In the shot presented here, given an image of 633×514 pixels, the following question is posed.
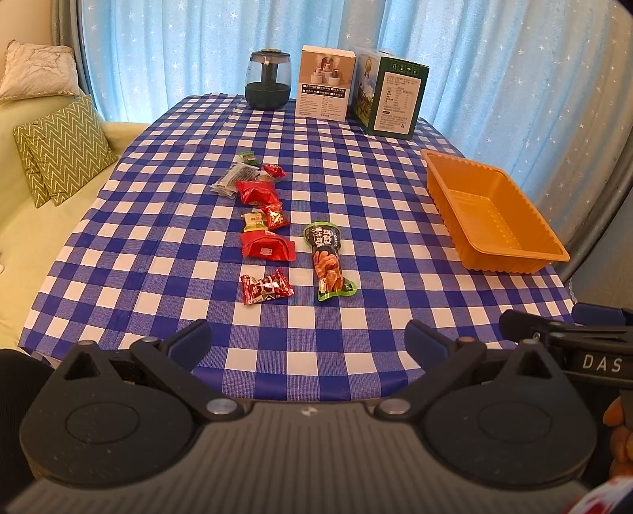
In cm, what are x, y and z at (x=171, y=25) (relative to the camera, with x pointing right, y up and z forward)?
(-53.4, 88.0, 81.1)

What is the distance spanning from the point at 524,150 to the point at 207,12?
1.315 metres

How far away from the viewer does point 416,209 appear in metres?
0.476

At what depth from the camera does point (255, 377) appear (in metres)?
0.251

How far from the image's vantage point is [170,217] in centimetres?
39.0

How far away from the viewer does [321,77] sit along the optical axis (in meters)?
0.651

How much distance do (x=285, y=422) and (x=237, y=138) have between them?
1.980 ft

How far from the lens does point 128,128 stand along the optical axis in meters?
1.054

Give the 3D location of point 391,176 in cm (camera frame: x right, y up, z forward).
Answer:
(16.0, 14.2, 54.6)

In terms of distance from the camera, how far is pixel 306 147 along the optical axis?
0.582 m

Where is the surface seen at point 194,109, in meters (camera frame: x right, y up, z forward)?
(-0.318, 0.391, 0.713)

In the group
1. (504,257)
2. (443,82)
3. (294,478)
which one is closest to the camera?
(294,478)

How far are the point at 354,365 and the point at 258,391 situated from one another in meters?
0.095

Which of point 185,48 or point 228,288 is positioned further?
point 185,48

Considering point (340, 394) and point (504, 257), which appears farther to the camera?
point (504, 257)

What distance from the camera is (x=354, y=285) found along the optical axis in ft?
1.065

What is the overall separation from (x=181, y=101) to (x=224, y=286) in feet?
2.400

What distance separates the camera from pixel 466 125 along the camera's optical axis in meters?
0.905

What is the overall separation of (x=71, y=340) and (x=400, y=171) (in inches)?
24.10

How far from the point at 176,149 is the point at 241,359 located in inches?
17.97

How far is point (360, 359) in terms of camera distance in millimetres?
274

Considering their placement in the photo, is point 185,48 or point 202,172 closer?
point 202,172

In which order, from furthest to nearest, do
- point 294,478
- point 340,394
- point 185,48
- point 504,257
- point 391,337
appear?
1. point 185,48
2. point 504,257
3. point 391,337
4. point 340,394
5. point 294,478
